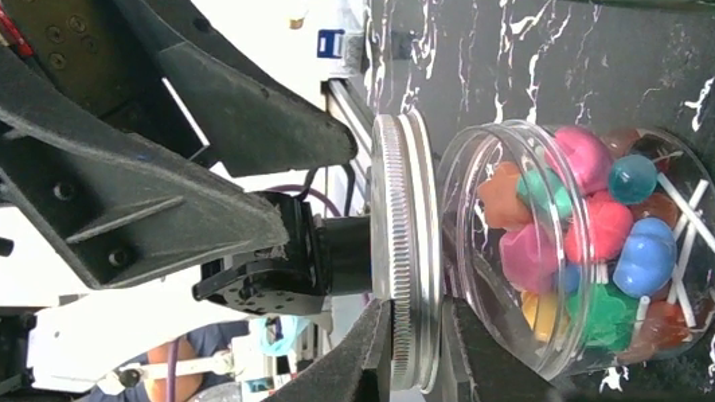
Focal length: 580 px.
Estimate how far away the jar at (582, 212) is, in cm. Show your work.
Actual span ≈ 7.7 cm
Endpoints: (577, 126), (592, 371)
Span in the image = √((592 − 577)² + (371 − 126)²) = 245 px
Depth = focal length × actual span ÷ span in the image = 580 × 7.7 ÷ 245 = 18.2 cm
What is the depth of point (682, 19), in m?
0.180
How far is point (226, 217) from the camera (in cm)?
18.9
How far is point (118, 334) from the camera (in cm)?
44.0
